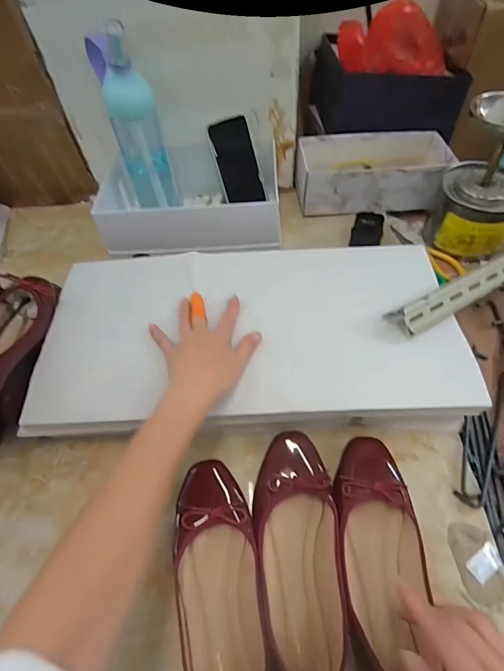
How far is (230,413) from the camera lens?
42.4cm

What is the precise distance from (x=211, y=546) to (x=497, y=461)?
0.360 m

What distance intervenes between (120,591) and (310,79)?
3.188 feet

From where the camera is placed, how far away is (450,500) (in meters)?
0.432

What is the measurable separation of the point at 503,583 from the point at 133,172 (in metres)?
0.777

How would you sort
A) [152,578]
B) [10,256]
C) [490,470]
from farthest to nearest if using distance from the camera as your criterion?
[10,256]
[490,470]
[152,578]

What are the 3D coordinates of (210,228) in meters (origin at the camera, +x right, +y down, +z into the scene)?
(-0.079, -0.205, 0.711)

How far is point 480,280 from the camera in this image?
20.01 inches

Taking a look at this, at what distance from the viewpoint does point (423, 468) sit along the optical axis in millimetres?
452

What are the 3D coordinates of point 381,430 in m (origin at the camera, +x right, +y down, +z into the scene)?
(0.166, 0.123, 0.477)

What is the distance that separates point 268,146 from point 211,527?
621mm

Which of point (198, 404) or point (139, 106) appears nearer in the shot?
point (198, 404)

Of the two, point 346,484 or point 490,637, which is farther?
point 346,484

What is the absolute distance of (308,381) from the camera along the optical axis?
478 millimetres

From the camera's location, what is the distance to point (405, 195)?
2.310ft

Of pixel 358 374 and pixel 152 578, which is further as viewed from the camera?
pixel 358 374

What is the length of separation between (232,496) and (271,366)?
0.163 m

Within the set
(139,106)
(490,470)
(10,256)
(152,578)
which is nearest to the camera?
(152,578)

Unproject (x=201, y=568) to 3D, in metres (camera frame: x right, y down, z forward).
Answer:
(-0.055, 0.250, 0.398)

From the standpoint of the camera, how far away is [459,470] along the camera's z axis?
0.445 metres

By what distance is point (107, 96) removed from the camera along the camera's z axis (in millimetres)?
545

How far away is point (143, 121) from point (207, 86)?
0.414ft

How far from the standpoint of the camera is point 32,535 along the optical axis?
0.439 meters
